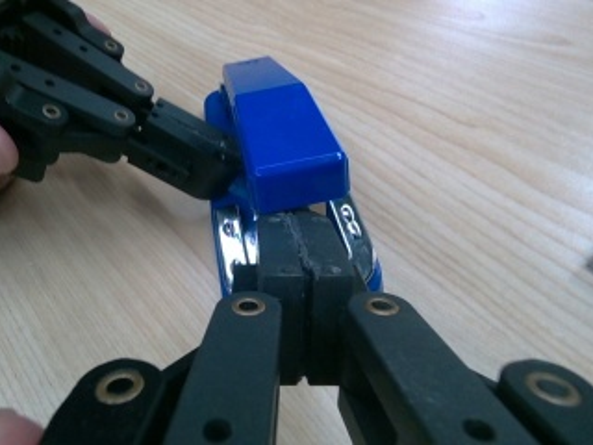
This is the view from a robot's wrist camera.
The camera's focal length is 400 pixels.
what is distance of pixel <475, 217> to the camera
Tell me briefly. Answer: Approximately 16.9 centimetres.
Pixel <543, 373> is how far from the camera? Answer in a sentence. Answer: The depth is 5.8 centimetres.
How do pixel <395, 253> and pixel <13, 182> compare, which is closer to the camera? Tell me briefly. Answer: Pixel <395, 253>, I think.
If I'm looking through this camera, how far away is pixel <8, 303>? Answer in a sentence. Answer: Its depth is about 15.1 centimetres.
